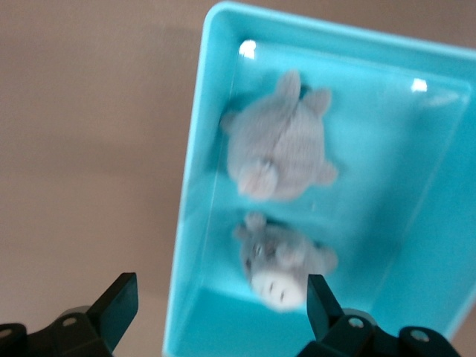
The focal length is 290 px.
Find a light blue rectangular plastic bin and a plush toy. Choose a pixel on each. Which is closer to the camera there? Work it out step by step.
Light blue rectangular plastic bin: pixel (396, 216), depth ~ 31.5 cm
Plush toy: pixel (277, 159), depth ~ 22.8 cm
Comparison: 22.8 < 31.5
Closer: plush toy
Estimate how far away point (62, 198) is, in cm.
35.2
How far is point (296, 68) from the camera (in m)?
0.273
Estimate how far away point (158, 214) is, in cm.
34.6
